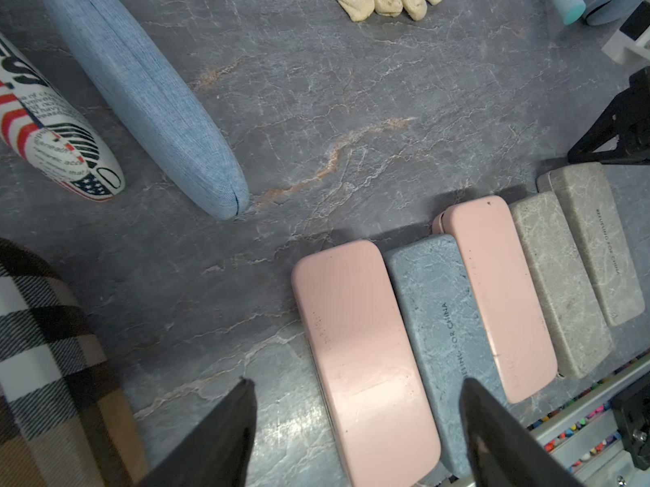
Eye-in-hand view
[INFO] lateral move to align with the grey case at (436, 301): 65 mm to the right.
[INFO] the plaid case at (49, 421) in-plane TCP correction: 126 mm to the left, 27 mm down.
[INFO] depth to the grey case at (436, 301): 209 mm.
[INFO] end effector to the plaid case at (49, 421) axial: 7 mm.
